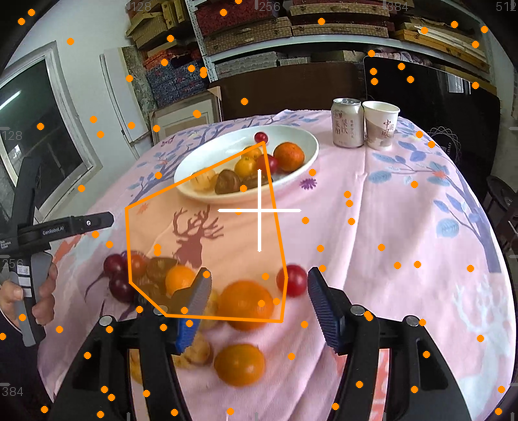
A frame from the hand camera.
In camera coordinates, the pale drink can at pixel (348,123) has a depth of 30.2 cm.
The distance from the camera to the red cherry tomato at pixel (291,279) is 16.0 cm.
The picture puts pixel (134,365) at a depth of 11.2 cm.
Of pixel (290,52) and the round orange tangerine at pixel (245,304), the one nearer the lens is the round orange tangerine at pixel (245,304).
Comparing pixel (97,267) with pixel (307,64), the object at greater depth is pixel (307,64).
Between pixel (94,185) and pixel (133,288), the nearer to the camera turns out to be pixel (133,288).
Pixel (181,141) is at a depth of 57.0 cm.
